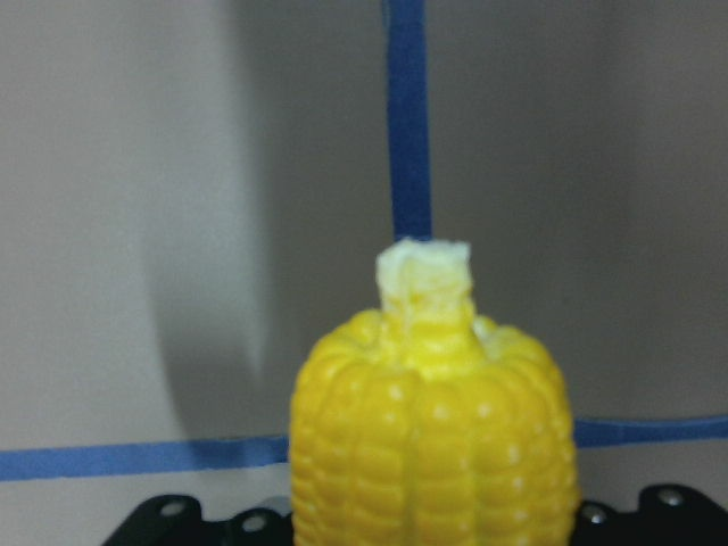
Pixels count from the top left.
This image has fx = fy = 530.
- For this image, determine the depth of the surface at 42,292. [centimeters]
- roughly 14.1 centimeters
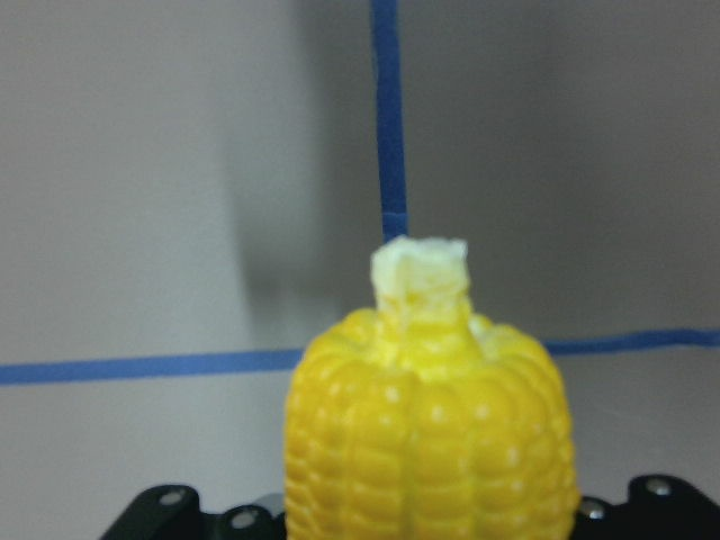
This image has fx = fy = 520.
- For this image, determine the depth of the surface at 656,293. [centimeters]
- roughly 21.4 centimeters
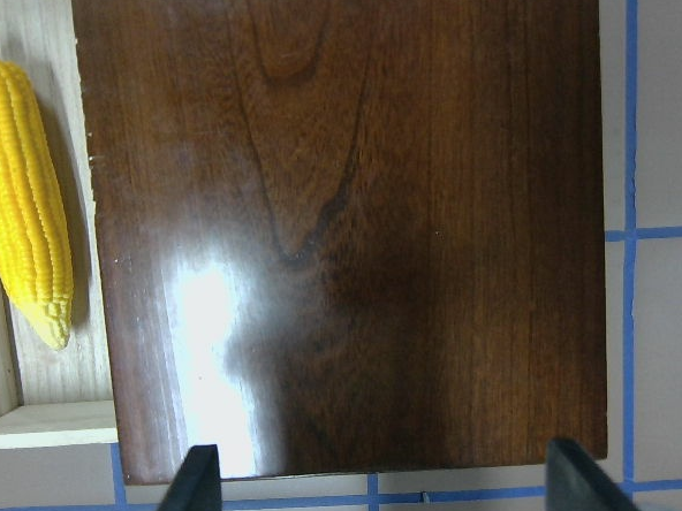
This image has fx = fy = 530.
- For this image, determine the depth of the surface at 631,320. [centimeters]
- roughly 48.7 centimeters
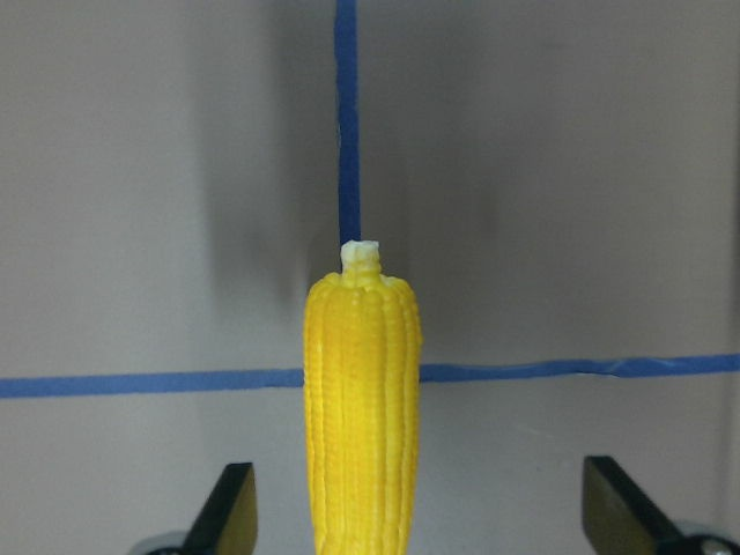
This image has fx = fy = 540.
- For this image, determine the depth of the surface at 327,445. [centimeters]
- roughly 22.5 centimeters
